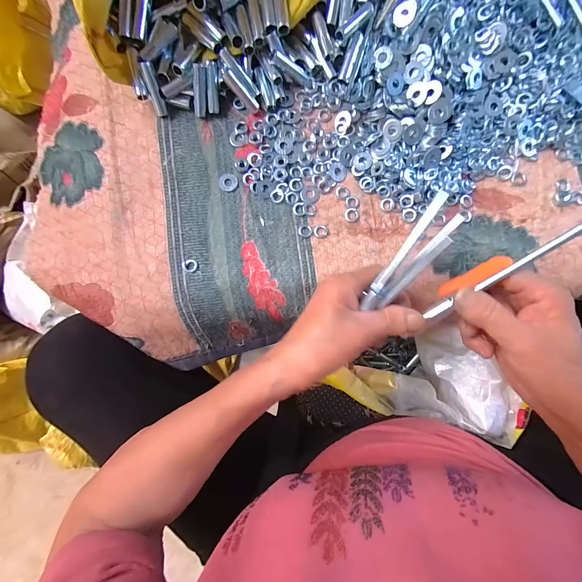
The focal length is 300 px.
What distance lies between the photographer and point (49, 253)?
0.298m

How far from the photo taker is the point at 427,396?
372mm

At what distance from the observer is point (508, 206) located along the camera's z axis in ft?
0.956

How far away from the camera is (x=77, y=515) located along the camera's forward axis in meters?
0.229

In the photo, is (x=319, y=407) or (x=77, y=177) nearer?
(x=77, y=177)

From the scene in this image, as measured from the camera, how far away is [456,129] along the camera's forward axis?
11.37 inches

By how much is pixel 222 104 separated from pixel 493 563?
0.418m

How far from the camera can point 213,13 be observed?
0.280 metres

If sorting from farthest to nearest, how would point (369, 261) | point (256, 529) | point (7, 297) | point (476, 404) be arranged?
point (7, 297), point (476, 404), point (369, 261), point (256, 529)

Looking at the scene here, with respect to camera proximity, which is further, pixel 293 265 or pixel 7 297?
pixel 7 297

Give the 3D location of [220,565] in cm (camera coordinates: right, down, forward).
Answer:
(-4.6, 17.9, 19.3)

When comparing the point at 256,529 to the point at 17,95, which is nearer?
the point at 256,529

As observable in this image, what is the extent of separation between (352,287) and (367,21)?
0.869 ft

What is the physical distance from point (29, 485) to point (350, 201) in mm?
964

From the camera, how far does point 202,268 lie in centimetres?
29.0

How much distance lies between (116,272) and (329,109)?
0.270 m

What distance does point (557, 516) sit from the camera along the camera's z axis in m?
0.195

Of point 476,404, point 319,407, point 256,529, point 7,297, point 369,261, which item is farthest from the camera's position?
point 7,297

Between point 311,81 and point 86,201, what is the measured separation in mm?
259

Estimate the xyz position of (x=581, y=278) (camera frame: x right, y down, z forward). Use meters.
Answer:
(0.279, -0.012, 0.284)

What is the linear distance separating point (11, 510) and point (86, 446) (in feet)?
2.334

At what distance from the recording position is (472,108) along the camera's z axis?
0.285 m

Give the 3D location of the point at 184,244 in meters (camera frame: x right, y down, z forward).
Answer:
(-0.105, -0.046, 0.292)
